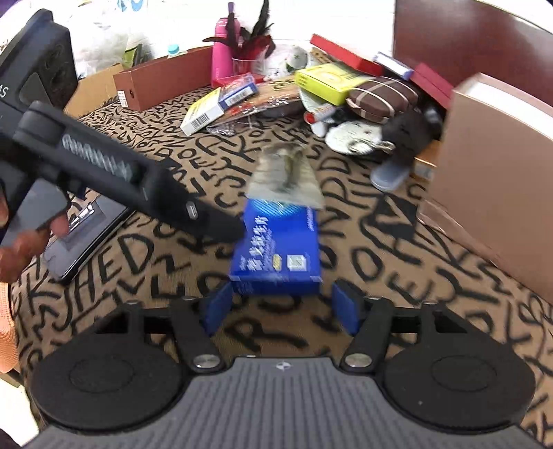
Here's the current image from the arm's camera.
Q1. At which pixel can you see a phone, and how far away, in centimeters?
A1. [85, 224], 21.1 centimetres

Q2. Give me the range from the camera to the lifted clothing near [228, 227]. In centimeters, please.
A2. I'd need a view that shows the lifted clothing, and this one doesn't.

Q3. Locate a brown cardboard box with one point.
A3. [494, 172]

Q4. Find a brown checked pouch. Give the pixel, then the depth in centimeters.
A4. [380, 94], 25.0 centimetres

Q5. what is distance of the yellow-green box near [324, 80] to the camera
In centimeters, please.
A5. That's 26.7 centimetres.

